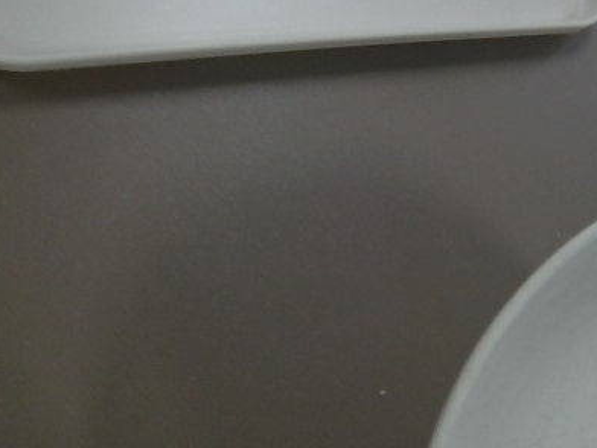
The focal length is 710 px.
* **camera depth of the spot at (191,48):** 10.4 inches
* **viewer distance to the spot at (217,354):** 9.4 inches
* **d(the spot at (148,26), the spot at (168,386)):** 5.1 inches
